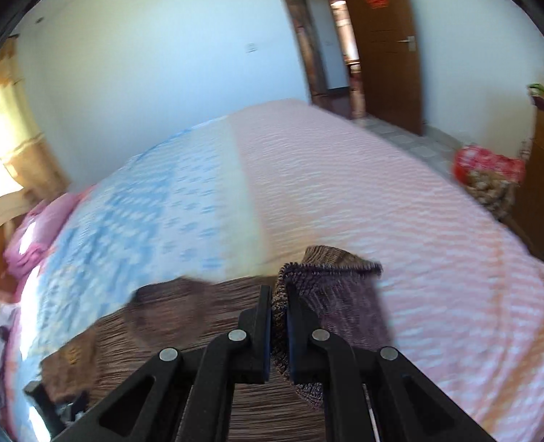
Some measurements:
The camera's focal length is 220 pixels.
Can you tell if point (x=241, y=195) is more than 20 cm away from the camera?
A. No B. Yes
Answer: B
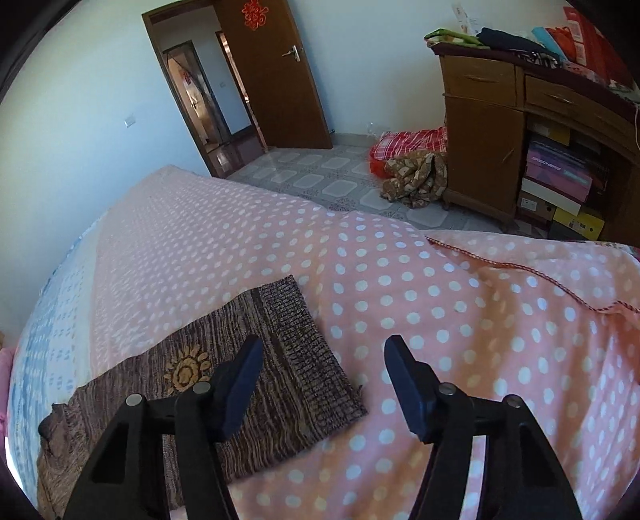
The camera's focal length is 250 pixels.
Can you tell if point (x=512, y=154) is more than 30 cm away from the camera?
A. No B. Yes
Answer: B
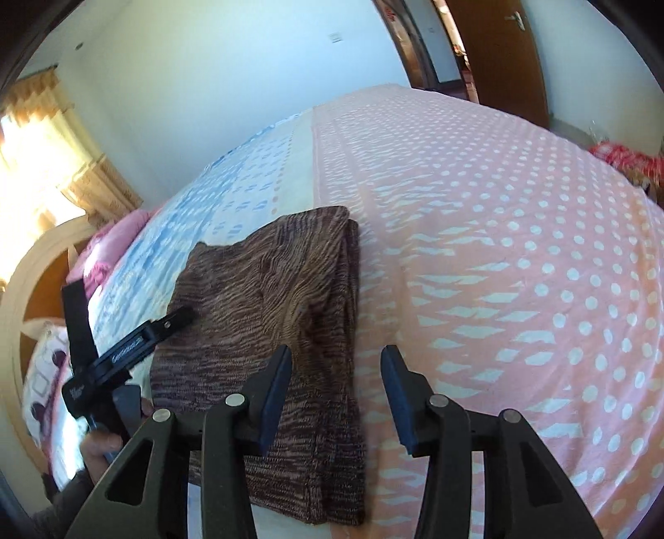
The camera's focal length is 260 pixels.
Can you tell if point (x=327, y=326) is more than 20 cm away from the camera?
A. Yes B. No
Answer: B
